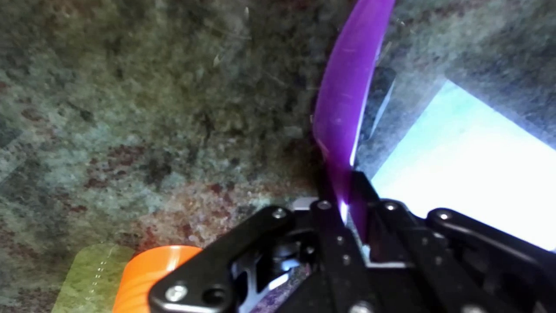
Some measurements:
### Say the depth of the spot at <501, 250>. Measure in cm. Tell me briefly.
The spot at <501, 250> sits about 10.0 centimetres away.

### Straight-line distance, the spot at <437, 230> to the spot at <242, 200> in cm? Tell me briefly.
approx 10.1 centimetres

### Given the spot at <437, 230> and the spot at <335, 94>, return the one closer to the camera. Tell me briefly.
Pretty sure it's the spot at <437, 230>.

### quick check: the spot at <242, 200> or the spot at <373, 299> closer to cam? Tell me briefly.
It's the spot at <373, 299>.

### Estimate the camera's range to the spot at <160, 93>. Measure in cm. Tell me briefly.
The camera is 14.2 centimetres from the spot at <160, 93>.

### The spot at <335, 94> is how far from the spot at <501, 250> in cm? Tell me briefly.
roughly 8.1 centimetres

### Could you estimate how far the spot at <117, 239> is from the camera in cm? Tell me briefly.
Roughly 19.0 centimetres.

